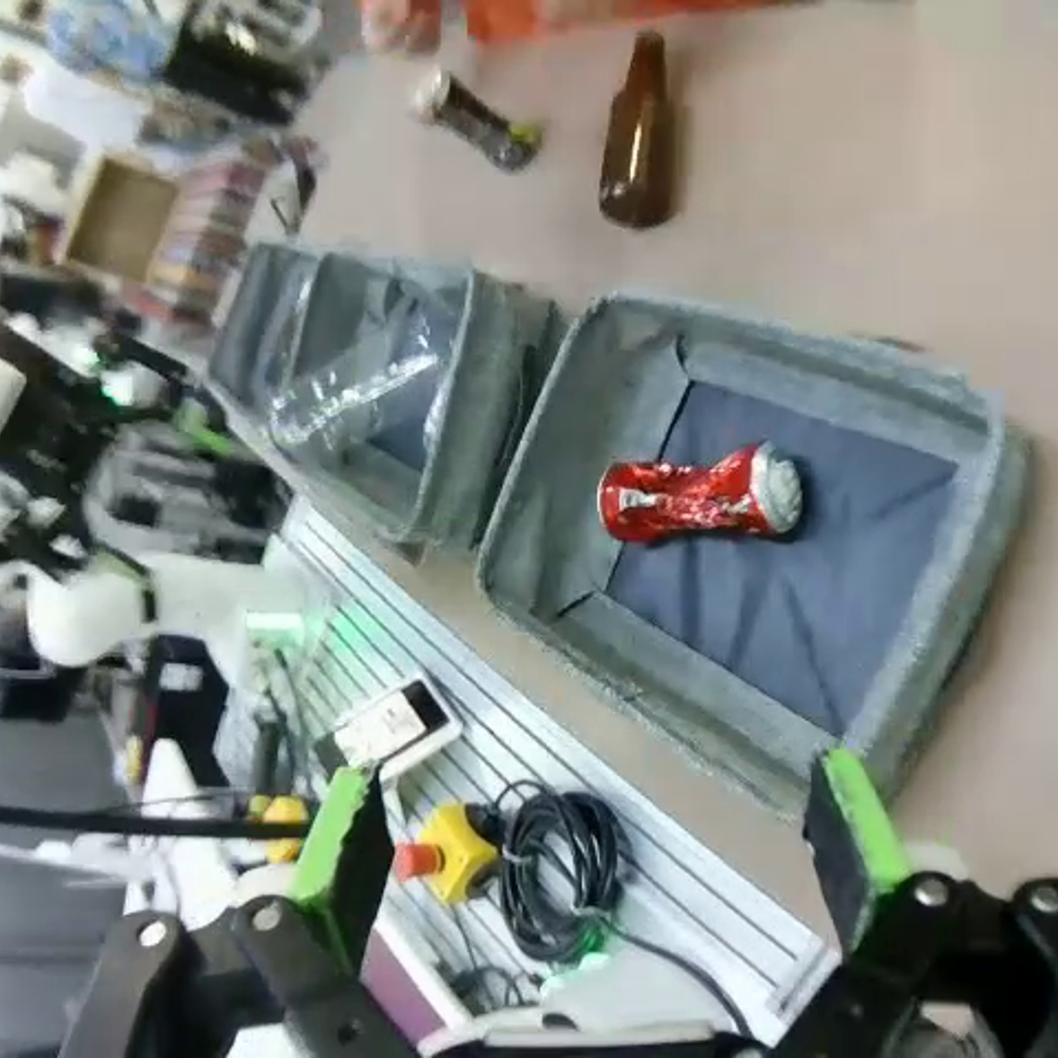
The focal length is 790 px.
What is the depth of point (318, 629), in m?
1.066
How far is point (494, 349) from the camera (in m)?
0.570
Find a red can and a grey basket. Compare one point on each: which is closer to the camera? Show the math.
Red can: at (750, 490), depth ≈ 42.9 cm
Grey basket: at (638, 353), depth ≈ 52.9 cm
Compare the depths: 42.9 < 52.9
Answer: red can
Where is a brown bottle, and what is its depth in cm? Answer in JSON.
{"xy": [638, 164], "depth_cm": 55.4}
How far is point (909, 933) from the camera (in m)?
0.087
